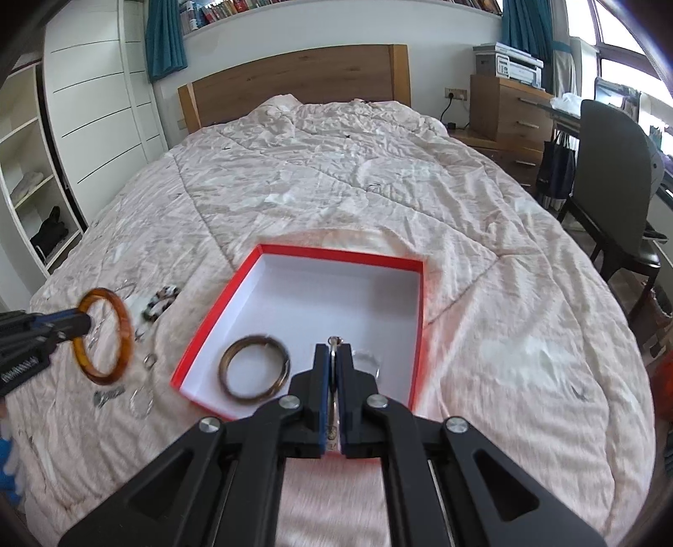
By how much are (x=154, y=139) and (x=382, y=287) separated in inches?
80.29

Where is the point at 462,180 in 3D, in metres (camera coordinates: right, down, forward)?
(0.272, -0.215, 0.464)

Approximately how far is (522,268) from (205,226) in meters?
0.536

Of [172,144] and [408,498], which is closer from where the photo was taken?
[408,498]

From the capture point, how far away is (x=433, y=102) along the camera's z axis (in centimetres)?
133.2

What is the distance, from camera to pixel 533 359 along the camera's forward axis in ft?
0.623

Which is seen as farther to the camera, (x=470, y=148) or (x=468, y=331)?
(x=470, y=148)

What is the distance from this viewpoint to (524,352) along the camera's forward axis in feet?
0.650

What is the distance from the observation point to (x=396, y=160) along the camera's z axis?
61.2 centimetres

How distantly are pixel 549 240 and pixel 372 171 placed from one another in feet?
1.351

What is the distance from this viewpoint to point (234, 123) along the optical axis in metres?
1.124

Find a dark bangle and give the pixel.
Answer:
(255, 373)

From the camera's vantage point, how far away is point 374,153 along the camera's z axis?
67.7 centimetres

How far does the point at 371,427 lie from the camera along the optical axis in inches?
2.93

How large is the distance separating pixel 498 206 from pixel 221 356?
470 millimetres

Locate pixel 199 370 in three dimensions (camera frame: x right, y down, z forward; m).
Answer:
(-0.135, 0.089, 0.225)

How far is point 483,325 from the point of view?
0.231 meters

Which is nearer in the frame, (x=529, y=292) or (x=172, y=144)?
(x=529, y=292)
